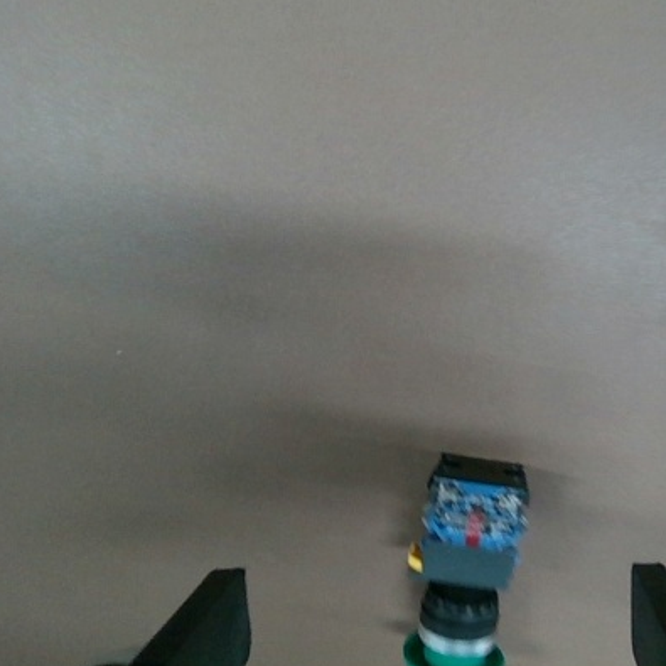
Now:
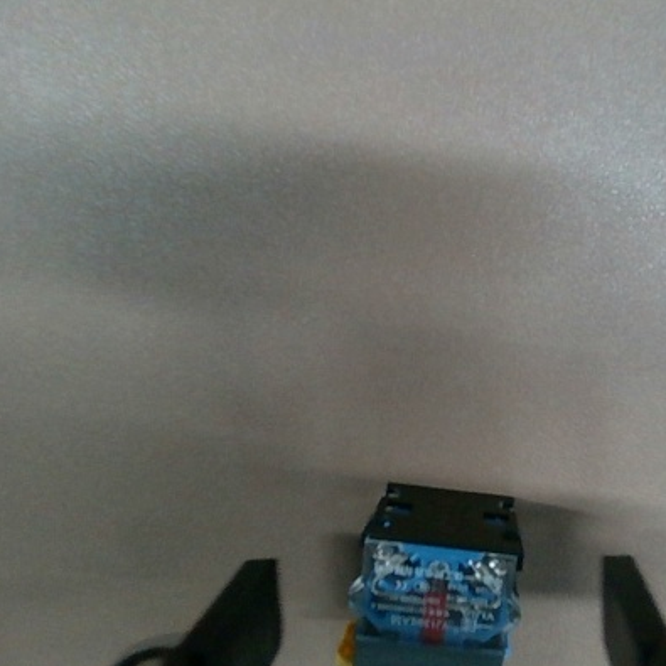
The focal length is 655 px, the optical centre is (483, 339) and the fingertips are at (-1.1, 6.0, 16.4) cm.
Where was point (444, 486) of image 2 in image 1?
[476, 454]
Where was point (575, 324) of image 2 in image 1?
[556, 351]
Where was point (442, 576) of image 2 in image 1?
[480, 502]
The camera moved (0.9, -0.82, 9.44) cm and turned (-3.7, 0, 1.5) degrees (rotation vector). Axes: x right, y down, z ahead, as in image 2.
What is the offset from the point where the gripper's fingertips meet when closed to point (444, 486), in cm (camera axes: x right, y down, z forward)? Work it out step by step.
In image 1: (476, 454)
Lens distortion: small
Corrected for the turn = (476, 454) rotated by (3.7, 0, -1.5) degrees = (478, 411)
Disparity in y = 411 - 486 = -75 px
Pixels from centre = 411 - 339 = 72 px
Depth = (focal length * move down - pixels from centre * move ahead) / disparity = (655 * (-0.82) - 72 * 9.44) / (-75) = (-537.1 - 679.68) / (-75) = -1216.78 / (-75) = 16.2 cm
Right of the camera = (x - centre x) * depth / focal length = (444 - 483) * 16.2 / 655 = -1.0 cm
Down from the camera = (y - centre y) * depth / focal length = (486 - 339) * 16.2 / 655 = 3.6 cm
From the fingertips = (right, down, depth) - fingertips = (-1.0, 3.6, 16.2) - (-1.1, 6.0, 16.4) = (0.1, -2.4, -0.2) cm
Would closing now pinch that exact spot? no
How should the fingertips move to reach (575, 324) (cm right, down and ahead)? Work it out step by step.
In image 1: (556, 351)
Lens distortion: small, but the point shifts too little to triangulate reliably
Estimated depth: about 15.3 cm
Right of the camera = (x - centre x) * depth / focal length = (575 - 483) * 15.3 / 655 = 2.1 cm
Down from the camera = (y - centre y) * depth / focal length = (324 - 339) * 15.3 / 655 = -0.4 cm
From the fingertips = (right, down, depth) - fingertips = (2.1, -0.4, 15.3) - (-1.1, 6.0, 16.4) = (3.2, -6.4, -1.1) cm
Would closing now pinch that exact spot? no
